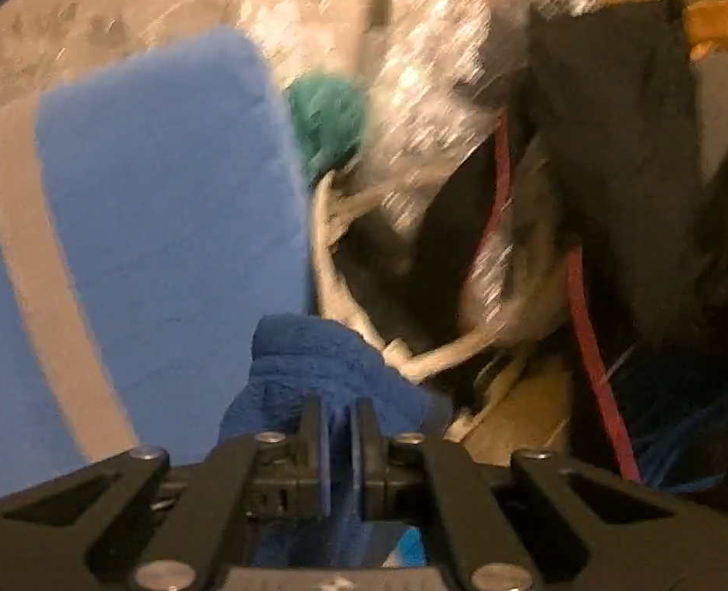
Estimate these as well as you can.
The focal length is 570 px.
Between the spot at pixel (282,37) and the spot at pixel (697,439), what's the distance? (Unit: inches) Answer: 16.8 in
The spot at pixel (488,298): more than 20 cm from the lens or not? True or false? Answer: true
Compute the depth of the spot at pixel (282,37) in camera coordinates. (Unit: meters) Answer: 0.452 m
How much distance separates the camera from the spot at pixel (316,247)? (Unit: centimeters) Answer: 39.0 cm
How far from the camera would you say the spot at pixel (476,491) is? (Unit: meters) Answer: 0.078 m
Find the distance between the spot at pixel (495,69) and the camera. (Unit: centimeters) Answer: 36.8 cm
